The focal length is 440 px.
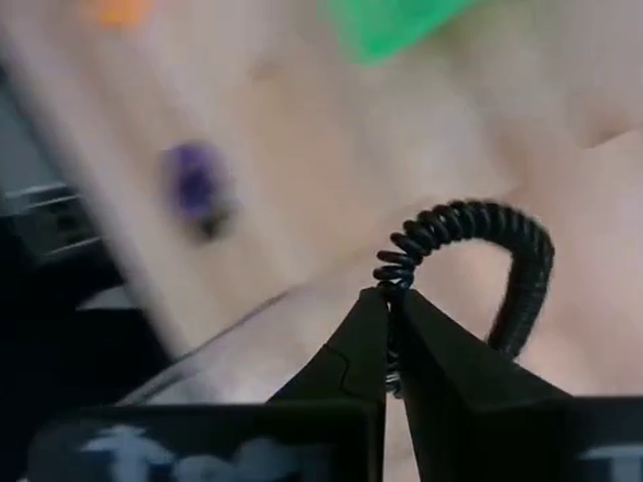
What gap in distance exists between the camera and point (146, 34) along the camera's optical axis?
13.12 inches

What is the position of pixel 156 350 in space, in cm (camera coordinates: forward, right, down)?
(42.6, -15.6, 10.3)

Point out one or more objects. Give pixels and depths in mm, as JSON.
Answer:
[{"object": "black keychain", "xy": [486, 259], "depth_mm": 253}]

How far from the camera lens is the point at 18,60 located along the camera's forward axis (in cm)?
41.2

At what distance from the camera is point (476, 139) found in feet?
0.785

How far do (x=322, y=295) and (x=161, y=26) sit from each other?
0.747ft

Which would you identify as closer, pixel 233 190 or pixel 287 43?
pixel 287 43

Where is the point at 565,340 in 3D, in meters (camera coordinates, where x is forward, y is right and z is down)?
(0.243, 0.143, 0.058)

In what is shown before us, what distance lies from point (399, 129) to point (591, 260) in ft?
0.429

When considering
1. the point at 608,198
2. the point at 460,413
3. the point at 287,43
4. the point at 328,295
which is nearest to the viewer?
the point at 460,413

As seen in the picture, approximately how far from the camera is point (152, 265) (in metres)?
0.396

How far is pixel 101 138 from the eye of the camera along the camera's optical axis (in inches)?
15.20

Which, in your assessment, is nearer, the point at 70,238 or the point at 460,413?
the point at 460,413

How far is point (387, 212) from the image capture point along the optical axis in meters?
0.276

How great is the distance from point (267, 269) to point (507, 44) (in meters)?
0.218

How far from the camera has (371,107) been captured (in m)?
0.264

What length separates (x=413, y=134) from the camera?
0.256m

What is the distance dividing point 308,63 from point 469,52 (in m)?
0.100
